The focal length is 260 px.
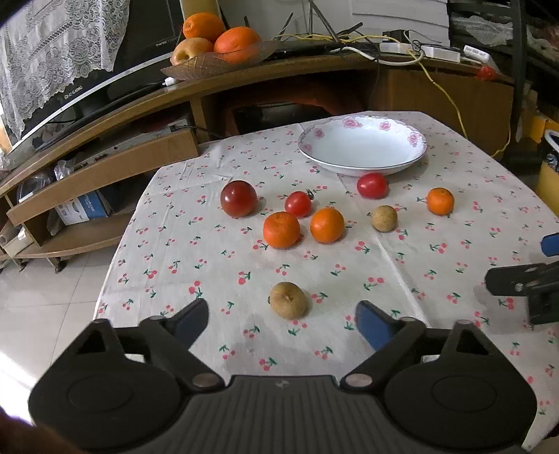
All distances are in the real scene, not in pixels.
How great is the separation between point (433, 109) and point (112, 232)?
84.7 centimetres

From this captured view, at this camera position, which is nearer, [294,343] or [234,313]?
[294,343]

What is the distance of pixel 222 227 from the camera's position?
28.9cm

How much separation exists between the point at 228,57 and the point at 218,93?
0.545 feet

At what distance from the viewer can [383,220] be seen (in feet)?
0.766

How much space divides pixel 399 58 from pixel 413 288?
48.8 centimetres

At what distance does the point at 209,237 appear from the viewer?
0.922ft

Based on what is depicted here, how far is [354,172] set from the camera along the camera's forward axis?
0.282 metres

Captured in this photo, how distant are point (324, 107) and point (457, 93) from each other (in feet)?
1.116

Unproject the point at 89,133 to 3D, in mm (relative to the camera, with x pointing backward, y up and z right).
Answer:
(-368, 210, -370)

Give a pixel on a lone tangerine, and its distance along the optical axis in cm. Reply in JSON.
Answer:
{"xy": [440, 201], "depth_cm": 23.3}

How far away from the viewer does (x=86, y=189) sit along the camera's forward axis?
459 millimetres

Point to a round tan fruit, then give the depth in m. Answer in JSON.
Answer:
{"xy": [384, 218], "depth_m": 0.233}

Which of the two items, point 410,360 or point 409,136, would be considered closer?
point 410,360

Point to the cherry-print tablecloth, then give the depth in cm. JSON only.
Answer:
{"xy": [384, 265], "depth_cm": 21.5}

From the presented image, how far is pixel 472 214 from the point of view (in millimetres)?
233

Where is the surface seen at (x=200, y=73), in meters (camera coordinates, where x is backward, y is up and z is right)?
(-0.371, 0.294, -0.141)

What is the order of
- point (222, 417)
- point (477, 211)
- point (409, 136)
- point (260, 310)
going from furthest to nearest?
point (409, 136), point (477, 211), point (260, 310), point (222, 417)

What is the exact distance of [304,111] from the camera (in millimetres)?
524

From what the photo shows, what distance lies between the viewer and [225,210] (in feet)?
0.931
